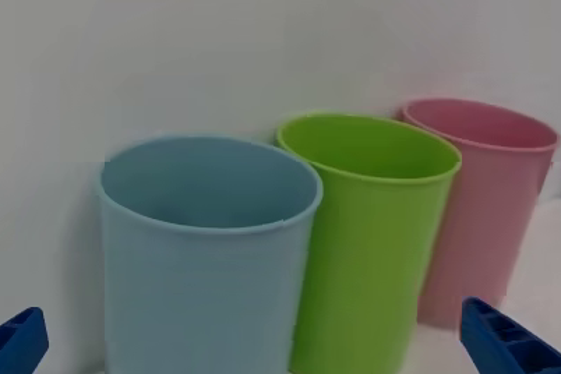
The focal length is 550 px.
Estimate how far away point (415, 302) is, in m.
0.52
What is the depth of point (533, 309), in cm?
66.5
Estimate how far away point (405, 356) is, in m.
0.55
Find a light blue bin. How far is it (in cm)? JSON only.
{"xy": [204, 268], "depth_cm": 34.5}
